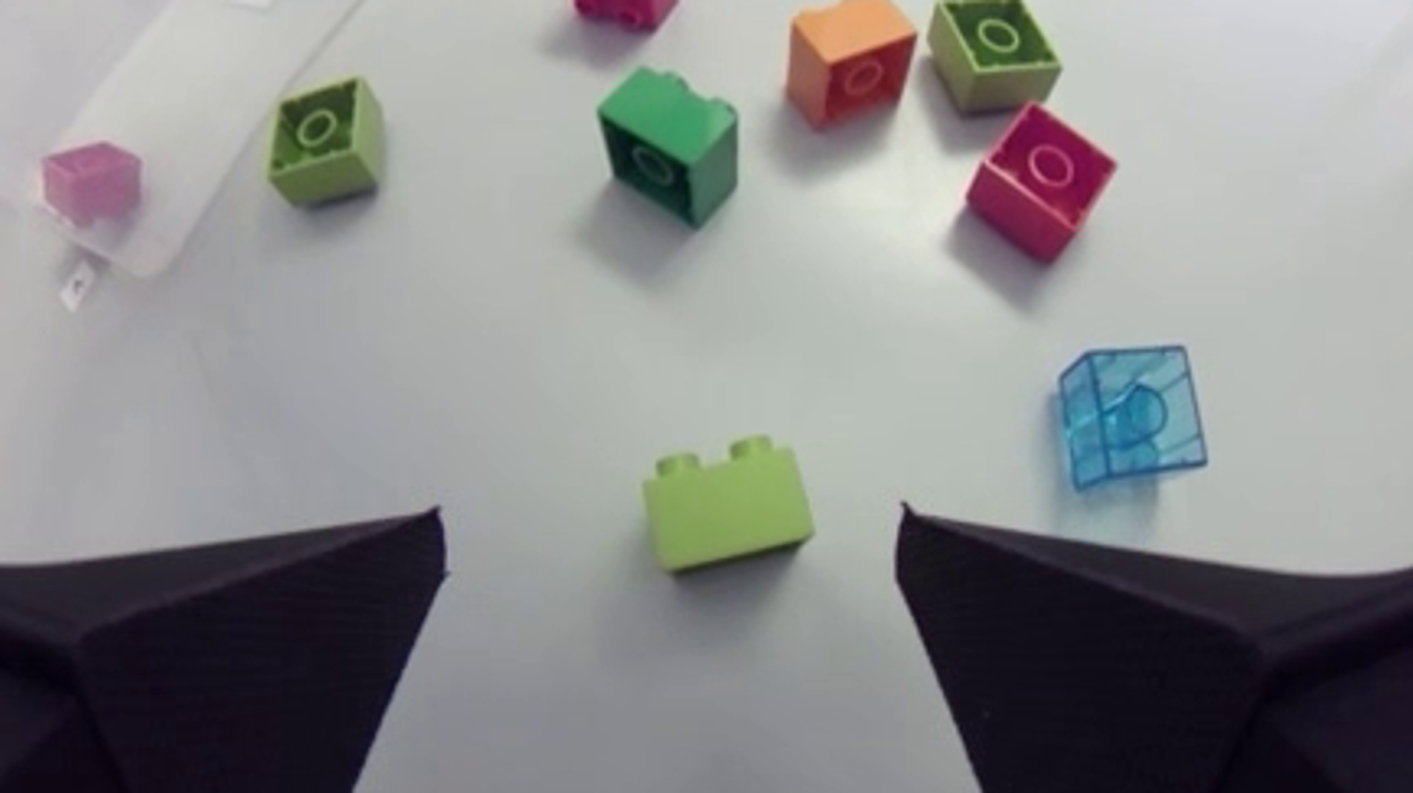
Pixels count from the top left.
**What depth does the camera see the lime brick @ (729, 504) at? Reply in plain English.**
I'd estimate 14.4 centimeters.

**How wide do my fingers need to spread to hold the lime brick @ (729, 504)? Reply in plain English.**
About 2.0 centimeters, judging by the image.

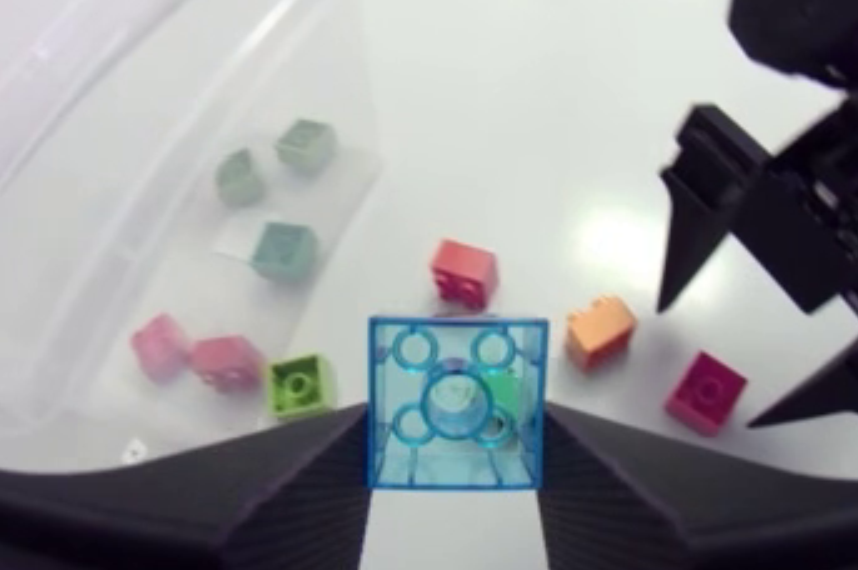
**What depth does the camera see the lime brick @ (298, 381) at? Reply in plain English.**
I'd estimate 29.7 centimeters.

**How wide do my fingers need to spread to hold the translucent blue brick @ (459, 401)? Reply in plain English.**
About 3.1 centimeters, judging by the image.

